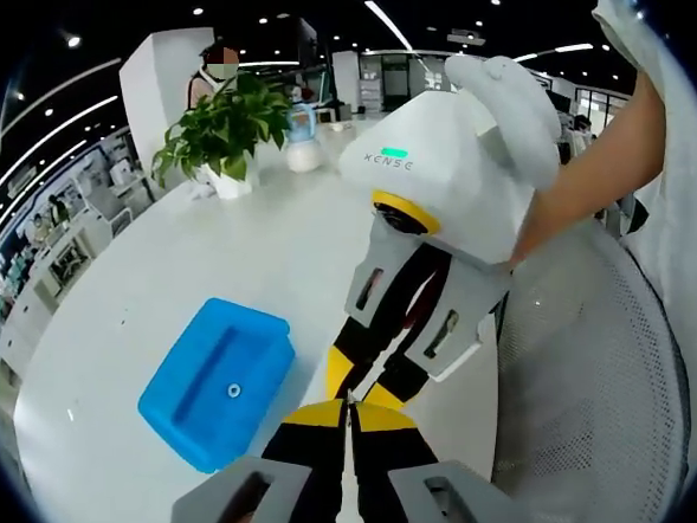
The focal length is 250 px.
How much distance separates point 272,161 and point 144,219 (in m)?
0.545

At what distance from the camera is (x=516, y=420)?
0.172 metres

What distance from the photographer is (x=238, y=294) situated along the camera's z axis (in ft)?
1.147

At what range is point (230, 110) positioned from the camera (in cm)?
46.0

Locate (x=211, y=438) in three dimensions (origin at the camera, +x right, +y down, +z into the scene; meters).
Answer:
(-0.146, 0.182, 0.184)

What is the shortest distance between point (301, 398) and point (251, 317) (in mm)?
102

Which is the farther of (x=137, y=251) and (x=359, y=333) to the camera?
(x=137, y=251)

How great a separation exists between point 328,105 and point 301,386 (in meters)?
1.860

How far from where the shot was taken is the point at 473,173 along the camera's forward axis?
0.209 feet

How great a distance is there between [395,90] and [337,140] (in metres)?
5.096

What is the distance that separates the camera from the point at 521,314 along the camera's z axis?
25.5cm

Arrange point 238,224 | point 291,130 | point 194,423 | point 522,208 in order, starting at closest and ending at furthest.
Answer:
1. point 522,208
2. point 194,423
3. point 238,224
4. point 291,130

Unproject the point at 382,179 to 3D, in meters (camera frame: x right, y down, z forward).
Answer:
(0.011, -0.026, 0.075)

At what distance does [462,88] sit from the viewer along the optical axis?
0.069m

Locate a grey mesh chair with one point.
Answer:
(586, 374)

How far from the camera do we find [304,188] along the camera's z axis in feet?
2.016

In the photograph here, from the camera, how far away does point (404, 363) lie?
130mm

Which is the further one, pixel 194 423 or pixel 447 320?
pixel 194 423
